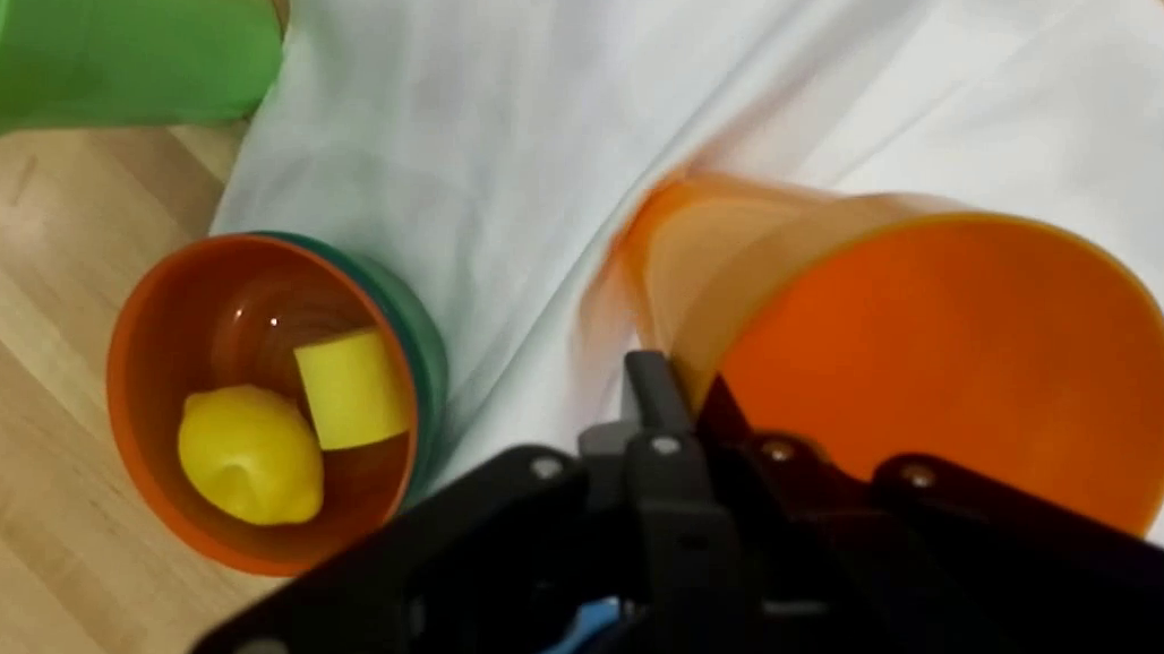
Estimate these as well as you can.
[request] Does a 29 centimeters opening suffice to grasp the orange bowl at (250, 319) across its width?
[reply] Yes.
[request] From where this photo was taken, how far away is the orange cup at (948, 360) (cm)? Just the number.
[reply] 18.8
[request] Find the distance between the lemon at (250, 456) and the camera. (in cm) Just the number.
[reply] 29.2
